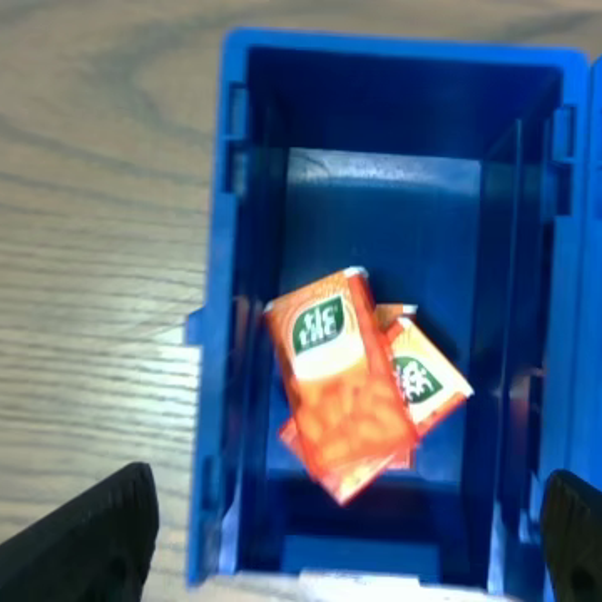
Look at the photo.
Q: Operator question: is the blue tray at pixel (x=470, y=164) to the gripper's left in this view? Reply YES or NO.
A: NO.
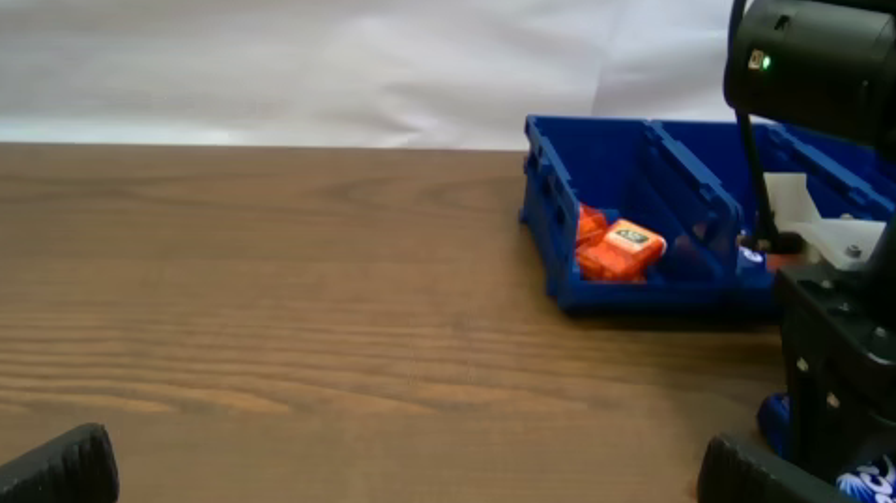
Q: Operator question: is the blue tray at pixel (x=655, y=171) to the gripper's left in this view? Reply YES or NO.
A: NO.
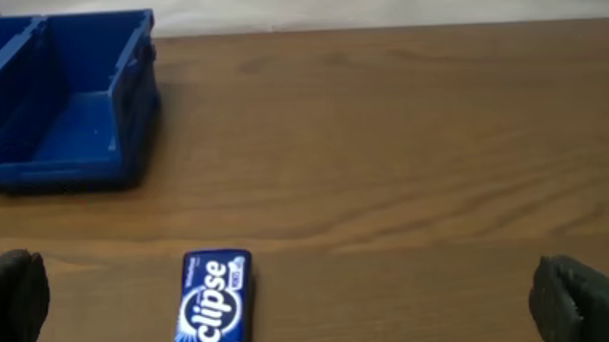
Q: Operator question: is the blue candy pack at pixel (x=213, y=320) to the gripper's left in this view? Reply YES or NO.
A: YES.
